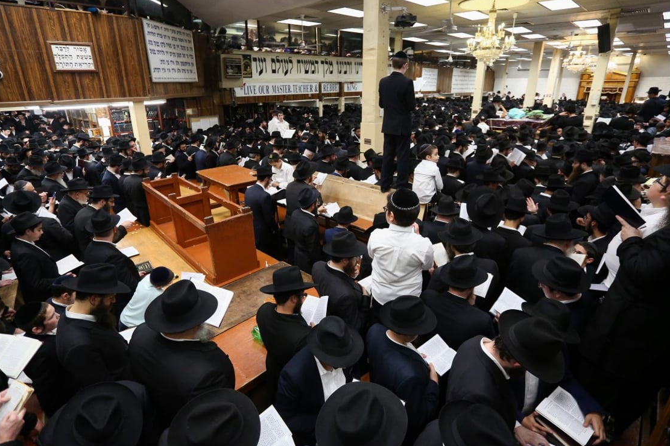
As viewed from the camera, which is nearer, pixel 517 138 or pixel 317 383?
pixel 317 383

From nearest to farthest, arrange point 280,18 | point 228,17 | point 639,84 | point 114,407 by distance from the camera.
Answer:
point 114,407, point 228,17, point 280,18, point 639,84

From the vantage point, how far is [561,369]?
77.7 inches

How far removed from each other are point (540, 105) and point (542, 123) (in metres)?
6.51

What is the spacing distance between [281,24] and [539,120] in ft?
38.0

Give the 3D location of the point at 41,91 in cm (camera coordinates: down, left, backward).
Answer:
(-280, 627, -714)

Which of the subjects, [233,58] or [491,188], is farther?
[233,58]

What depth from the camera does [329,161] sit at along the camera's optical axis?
760cm

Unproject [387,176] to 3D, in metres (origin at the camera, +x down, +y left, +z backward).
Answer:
(-0.76, -0.85, -5.51)

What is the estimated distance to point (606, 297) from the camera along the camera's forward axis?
108 inches

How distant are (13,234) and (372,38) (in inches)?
288

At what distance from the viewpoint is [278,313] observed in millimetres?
2557

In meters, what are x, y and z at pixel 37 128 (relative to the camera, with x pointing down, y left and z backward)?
(-3.51, 11.01, -12.38)

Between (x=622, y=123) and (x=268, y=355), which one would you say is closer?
(x=268, y=355)

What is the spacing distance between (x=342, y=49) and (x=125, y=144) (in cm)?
1356

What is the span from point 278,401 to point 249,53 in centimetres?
1364

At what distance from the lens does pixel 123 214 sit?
4578 mm

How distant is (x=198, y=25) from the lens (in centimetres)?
1132

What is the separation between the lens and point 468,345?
2205 mm

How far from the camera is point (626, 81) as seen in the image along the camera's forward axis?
2449 cm

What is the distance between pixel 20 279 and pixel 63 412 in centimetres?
283

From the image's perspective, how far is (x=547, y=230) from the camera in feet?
11.2

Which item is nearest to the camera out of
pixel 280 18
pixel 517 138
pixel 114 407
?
pixel 114 407
